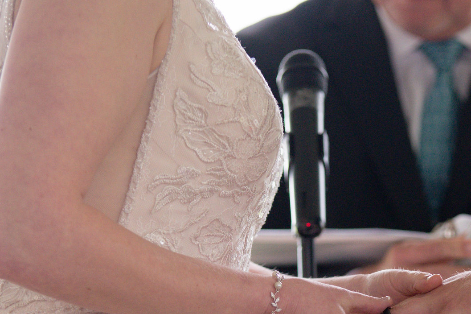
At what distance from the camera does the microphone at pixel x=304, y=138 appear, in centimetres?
About 108.1 centimetres.

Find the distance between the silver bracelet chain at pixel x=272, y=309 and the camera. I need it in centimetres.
About 91.2 centimetres.

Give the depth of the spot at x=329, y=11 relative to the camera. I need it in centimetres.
About 152.9 centimetres.

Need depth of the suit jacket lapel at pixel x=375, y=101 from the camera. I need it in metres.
About 1.453 metres.

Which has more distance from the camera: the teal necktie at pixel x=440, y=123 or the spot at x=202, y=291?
The teal necktie at pixel x=440, y=123.

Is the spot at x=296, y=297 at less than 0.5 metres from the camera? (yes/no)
No.

